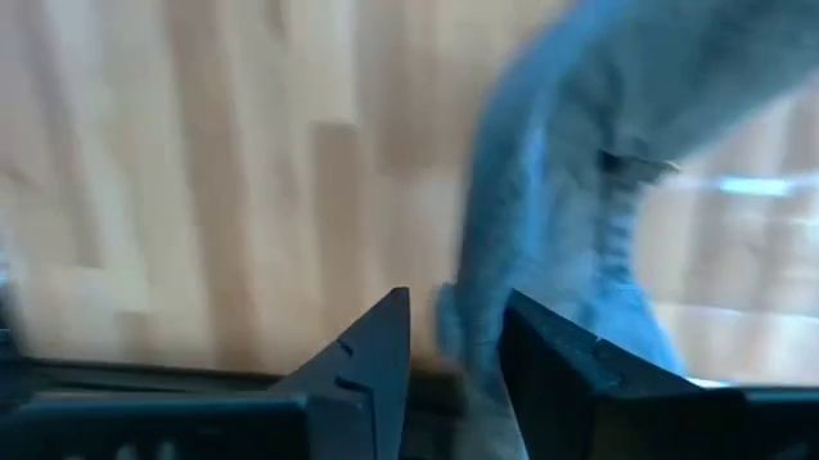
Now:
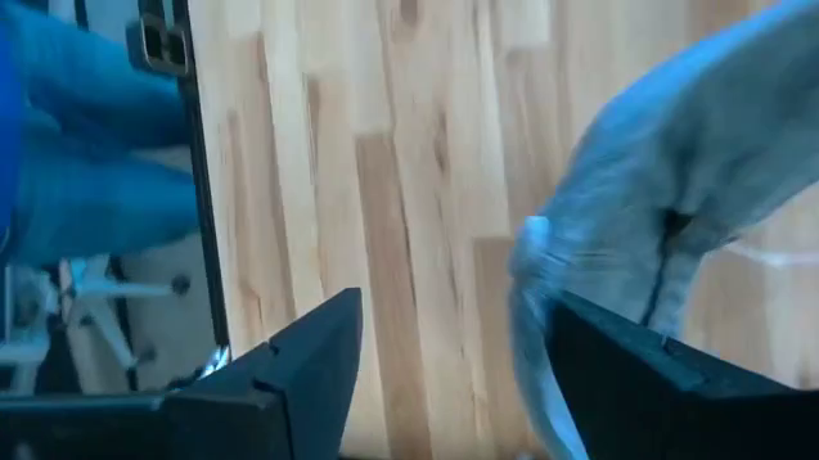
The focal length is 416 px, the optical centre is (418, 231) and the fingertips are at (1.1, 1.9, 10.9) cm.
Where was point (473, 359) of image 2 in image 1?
[310, 260]
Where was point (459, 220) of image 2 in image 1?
[297, 100]
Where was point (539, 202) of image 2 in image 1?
[395, 87]
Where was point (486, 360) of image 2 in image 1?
[324, 264]
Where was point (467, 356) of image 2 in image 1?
[303, 257]
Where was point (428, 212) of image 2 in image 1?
[258, 83]
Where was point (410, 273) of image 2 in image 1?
[239, 157]
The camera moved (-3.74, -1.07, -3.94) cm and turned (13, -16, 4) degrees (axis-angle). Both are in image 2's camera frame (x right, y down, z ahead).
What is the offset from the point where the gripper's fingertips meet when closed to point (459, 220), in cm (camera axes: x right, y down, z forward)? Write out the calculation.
Match in image 1: (297, 100)
Lens distortion: small
Without the rotation = (297, 100) rotated by (-13, 16, -4) degrees = (414, 206)
Disparity in x = 414 - 459 = -45 px
Pixels from centre = 414 - 418 = -4 px
Depth = (focal length * move right - pixels from centre * move ahead) / disparity = (416 * (-3.74) - (-4) * (-3.94)) / (-45) = (-1555.84 - 15.76) / (-45) = -1571.6 / (-45) = 34.9 cm
Right of the camera = (x - centre x) * depth / focal length = (459 - 418) * 34.9 / 416 = 3.4 cm
Down from the camera = (y - centre y) * depth / focal length = (220 - 231) * 34.9 / 416 = -0.9 cm
From the fingertips = (right, down, depth) - fingertips = (3.4, -0.9, 34.9) - (1.1, 1.9, 10.9) = (2.3, -2.8, 24.0) cm
Is that point where the fingertips would close? no
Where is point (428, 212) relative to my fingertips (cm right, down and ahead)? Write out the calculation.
Match in image 1: (258, 83)
Lens distortion: small
Without the rotation = (258, 83) rotated by (-13, 16, -4) degrees = (380, 196)
Disparity in x = 380 - 428 = -48 px
Pixels from centre = 380 - 418 = -38 px
Depth = (focal length * move right - pixels from centre * move ahead) / disparity = (416 * (-3.74) - (-38) * (-3.94)) / (-48) = (-1555.84 - 149.72) / (-48) = -1705.56 / (-48) = 35.5 cm
Right of the camera = (x - centre x) * depth / focal length = (428 - 418) * 35.5 / 416 = 0.9 cm
Down from the camera = (y - centre y) * depth / focal length = (212 - 231) * 35.5 / 416 = -1.6 cm
From the fingertips = (right, down, depth) - fingertips = (0.9, -1.6, 35.5) - (1.1, 1.9, 10.9) = (-0.2, -3.5, 24.6) cm
Is that point where the fingertips would close? no
